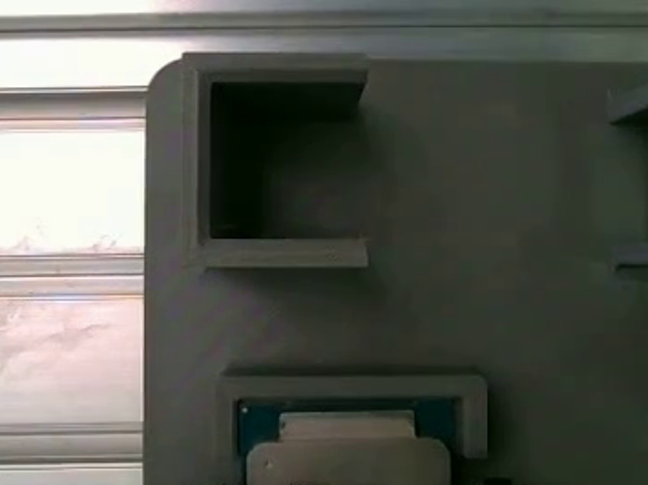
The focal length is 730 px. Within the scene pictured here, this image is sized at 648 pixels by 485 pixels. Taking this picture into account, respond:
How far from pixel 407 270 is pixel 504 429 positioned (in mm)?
43

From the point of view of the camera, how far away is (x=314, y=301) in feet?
0.546

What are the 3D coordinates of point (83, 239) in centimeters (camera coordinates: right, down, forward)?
(-5.7, -0.1, 17.1)

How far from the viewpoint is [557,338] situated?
16.9cm

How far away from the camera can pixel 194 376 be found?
0.541 feet

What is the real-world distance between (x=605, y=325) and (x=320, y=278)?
0.220 feet

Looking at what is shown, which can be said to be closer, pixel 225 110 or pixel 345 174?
pixel 225 110

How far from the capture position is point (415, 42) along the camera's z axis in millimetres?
175

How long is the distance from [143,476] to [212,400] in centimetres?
2.4

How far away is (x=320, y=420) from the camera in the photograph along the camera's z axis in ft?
0.495

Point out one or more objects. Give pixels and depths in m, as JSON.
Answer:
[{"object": "slats", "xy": [4, 199], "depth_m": 0.171}]

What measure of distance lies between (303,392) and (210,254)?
4.3 cm

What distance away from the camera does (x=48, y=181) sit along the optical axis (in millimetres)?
171

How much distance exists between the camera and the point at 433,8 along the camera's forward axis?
17.6 cm

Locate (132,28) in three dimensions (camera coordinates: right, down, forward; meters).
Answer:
(-0.046, -0.052, 0.173)

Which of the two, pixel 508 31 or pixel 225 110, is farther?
pixel 508 31

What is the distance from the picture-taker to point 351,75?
0.424 feet
